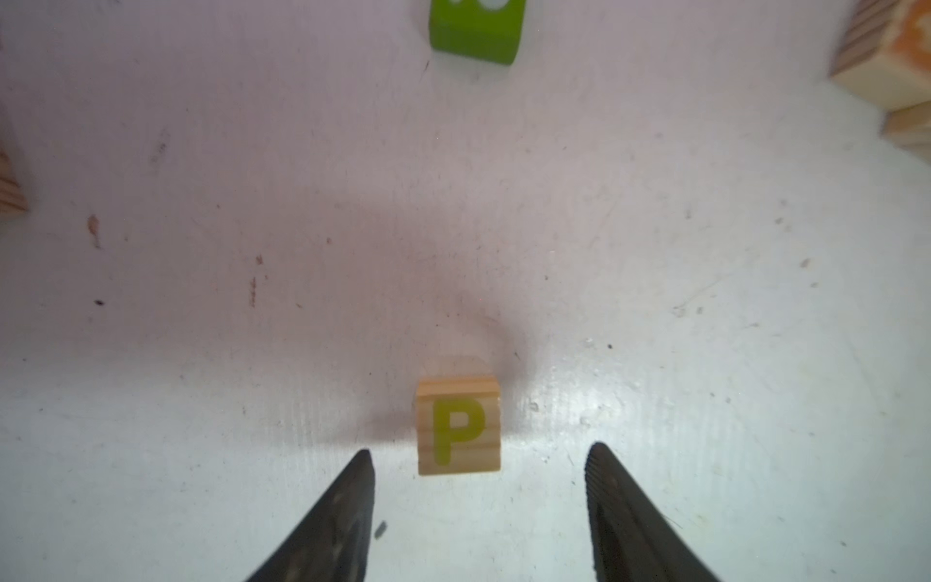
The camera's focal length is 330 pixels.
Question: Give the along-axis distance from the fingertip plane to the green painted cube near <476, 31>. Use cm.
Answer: 6.2 centimeters

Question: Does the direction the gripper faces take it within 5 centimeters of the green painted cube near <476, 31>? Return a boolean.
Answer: false

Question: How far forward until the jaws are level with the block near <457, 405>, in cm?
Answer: 2.1 centimeters

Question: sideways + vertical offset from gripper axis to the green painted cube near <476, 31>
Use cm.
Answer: right: 0.3 centimeters, up: 10.9 centimeters

